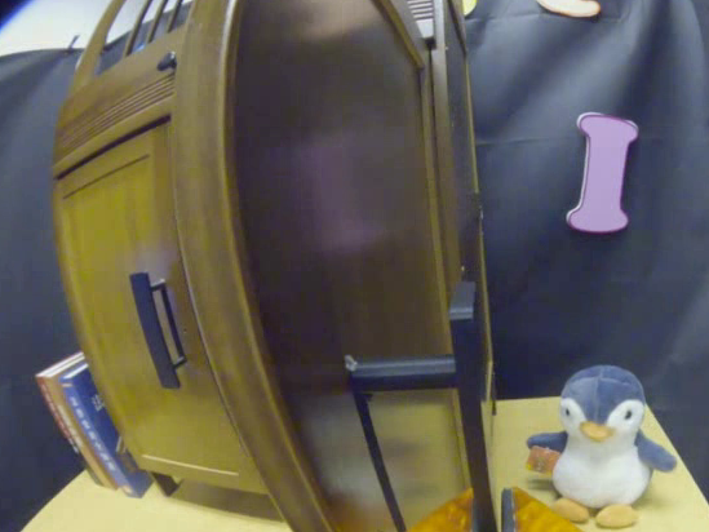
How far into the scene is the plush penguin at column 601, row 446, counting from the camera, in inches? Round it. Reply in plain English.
From where the picture was taken, the plush penguin at column 601, row 446 is about 14 inches away.

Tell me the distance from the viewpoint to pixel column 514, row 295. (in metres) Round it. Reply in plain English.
The camera is separated from pixel column 514, row 295 by 0.84 metres.

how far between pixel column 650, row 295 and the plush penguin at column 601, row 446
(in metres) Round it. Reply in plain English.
Measured in 3D, the distance from pixel column 650, row 295 to the plush penguin at column 601, row 446 is 0.56 metres.

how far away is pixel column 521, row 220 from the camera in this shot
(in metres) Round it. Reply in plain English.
Pixel column 521, row 220 sits 0.81 metres from the camera.

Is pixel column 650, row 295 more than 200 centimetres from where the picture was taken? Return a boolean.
False

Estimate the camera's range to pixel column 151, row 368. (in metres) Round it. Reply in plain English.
Pixel column 151, row 368 has a depth from the camera of 0.48 metres.

